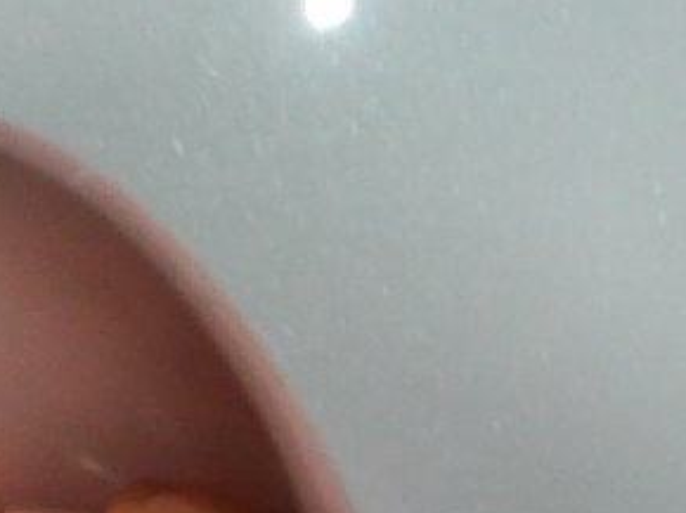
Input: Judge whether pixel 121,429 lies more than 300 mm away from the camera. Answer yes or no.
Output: No.
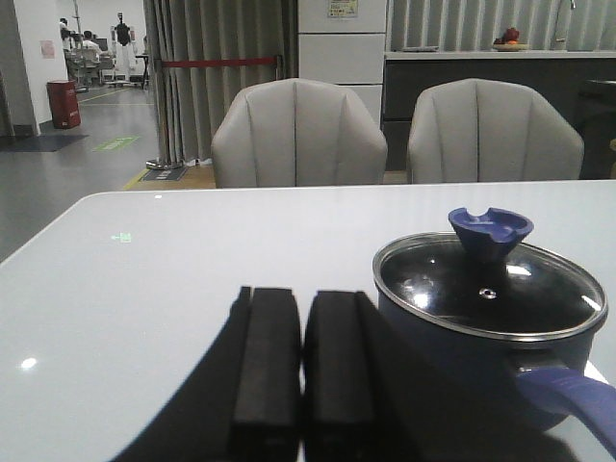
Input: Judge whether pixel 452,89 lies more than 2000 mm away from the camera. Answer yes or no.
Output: No.
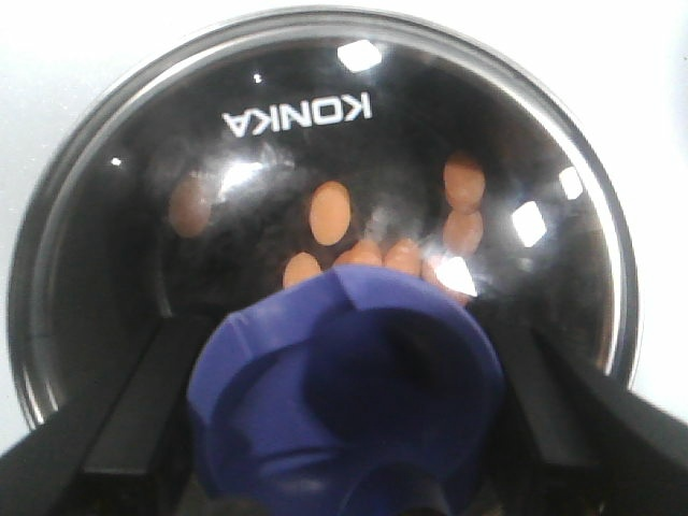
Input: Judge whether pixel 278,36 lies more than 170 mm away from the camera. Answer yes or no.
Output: No.
